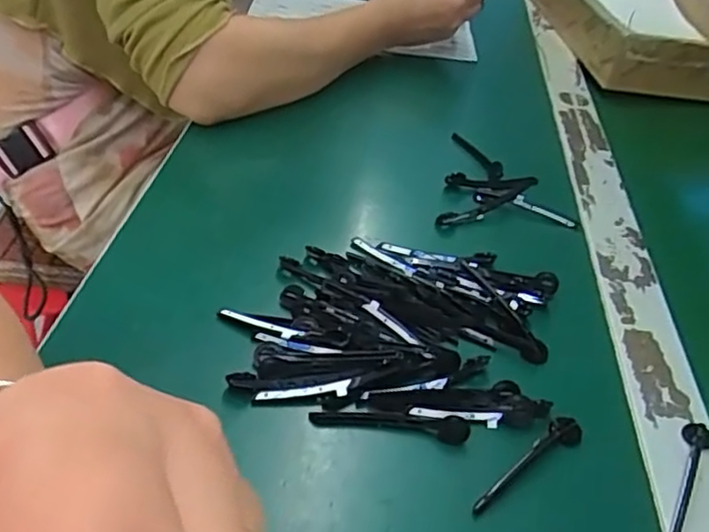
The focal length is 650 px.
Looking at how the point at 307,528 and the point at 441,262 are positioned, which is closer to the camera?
the point at 307,528

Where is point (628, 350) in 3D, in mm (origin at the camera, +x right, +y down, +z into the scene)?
(153, 47, 362)

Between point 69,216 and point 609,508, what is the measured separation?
61.5 centimetres

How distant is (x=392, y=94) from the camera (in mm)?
589

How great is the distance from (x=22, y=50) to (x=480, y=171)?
46.0 cm

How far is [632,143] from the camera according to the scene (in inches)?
29.70

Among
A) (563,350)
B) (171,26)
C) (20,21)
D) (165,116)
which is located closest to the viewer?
(563,350)

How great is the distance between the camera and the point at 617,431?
0.319 m

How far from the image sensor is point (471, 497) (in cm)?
28.4

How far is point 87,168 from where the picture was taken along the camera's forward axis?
0.694 m

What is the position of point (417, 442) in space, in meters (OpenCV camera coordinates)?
(0.029, 0.083, 0.304)

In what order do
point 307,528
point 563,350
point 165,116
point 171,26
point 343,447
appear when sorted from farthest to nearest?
point 165,116
point 171,26
point 563,350
point 343,447
point 307,528

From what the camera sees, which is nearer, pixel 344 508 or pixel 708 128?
pixel 344 508

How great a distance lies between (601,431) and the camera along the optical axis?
0.318 m

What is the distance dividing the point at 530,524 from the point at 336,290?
0.154m

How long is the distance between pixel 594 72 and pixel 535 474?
46.7 cm

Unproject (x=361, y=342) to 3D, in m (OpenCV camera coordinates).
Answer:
(0.004, 0.040, 0.336)

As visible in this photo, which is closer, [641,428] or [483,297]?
[641,428]

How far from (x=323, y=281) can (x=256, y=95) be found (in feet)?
0.638

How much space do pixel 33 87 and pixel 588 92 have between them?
0.546 m

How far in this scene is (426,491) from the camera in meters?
0.285

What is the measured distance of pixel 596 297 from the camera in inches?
15.55

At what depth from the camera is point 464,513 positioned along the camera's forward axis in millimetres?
278
